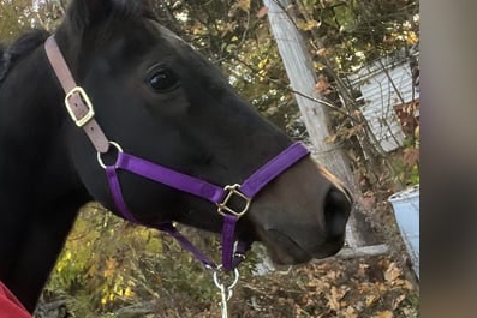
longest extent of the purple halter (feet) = 2
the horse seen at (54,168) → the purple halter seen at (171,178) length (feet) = 1
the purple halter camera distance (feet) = 6
